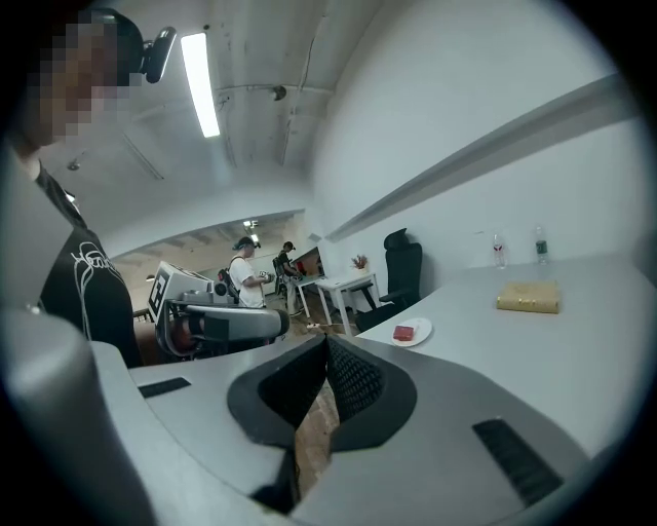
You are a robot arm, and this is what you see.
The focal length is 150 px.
Query: Where in the image do you see the plate, and how far from the camera (in meters)? Answer in JSON.
Result: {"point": [420, 328], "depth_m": 0.47}
